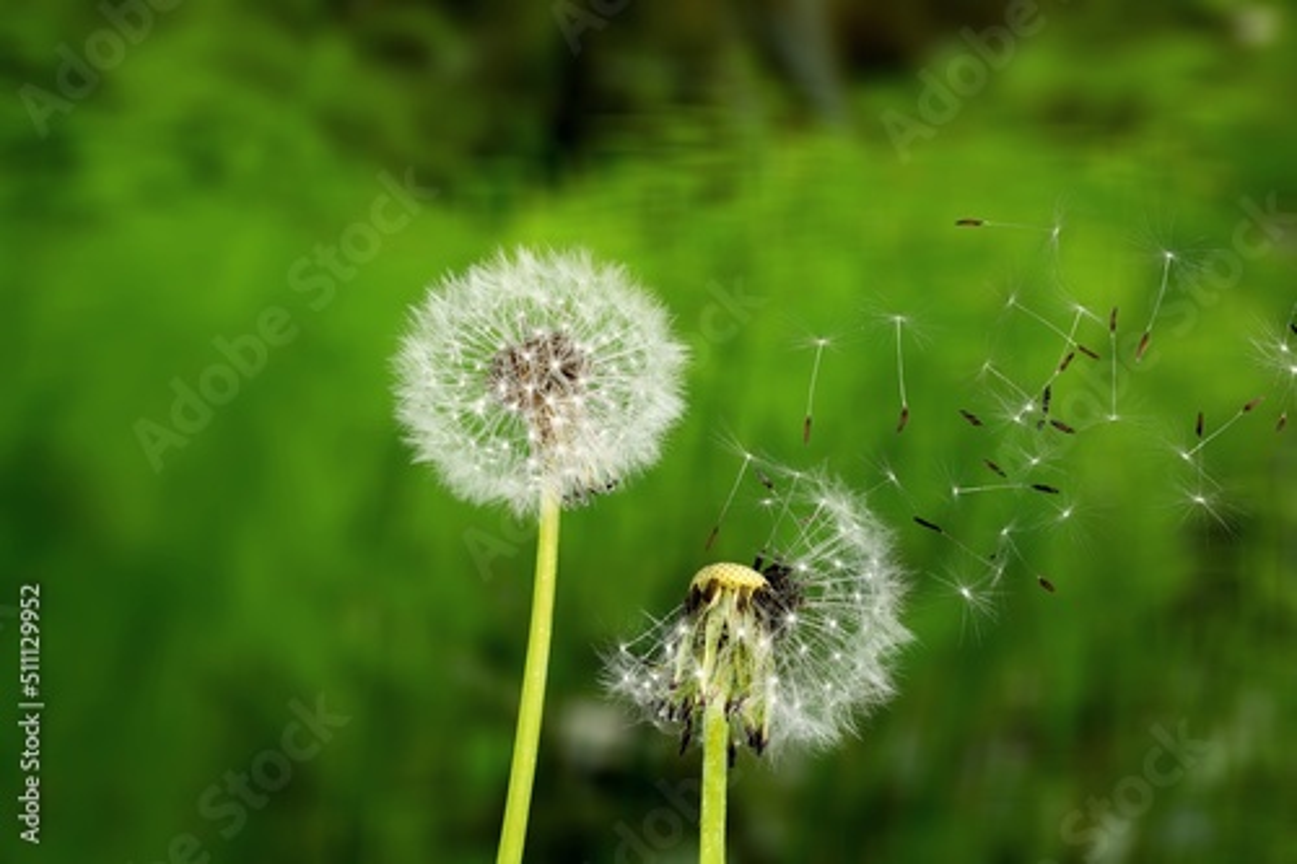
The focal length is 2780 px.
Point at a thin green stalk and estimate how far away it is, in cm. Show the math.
Location: (533, 686)
Edge pixels: (512, 862), (553, 494)
Size in the image = √((553 − 512)² + (862 − 494)²) = 370 px
Physical size ≈ 5.2 cm
Distance = focal length × physical size ÷ size in the image = 2780 × 5.2 ÷ 370 = 39.1 cm
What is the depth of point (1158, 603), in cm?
51.6
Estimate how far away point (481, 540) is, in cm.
50.5
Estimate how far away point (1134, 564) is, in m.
0.516
